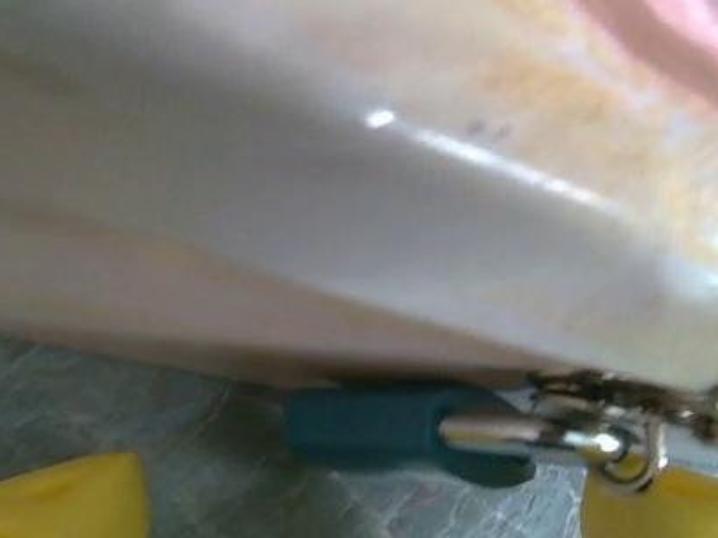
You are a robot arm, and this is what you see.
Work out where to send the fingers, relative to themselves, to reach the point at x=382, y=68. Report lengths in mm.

You'd move 1 mm right, 65 mm up and 38 mm back.

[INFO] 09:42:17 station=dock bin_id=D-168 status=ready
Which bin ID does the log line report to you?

The log line reports bin ID D-168.

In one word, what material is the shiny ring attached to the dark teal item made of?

Metal

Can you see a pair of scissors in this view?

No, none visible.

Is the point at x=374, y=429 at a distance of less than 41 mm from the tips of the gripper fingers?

Yep.

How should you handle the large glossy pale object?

Grip it gently but firmly, since its smooth, shiny surface could slip.

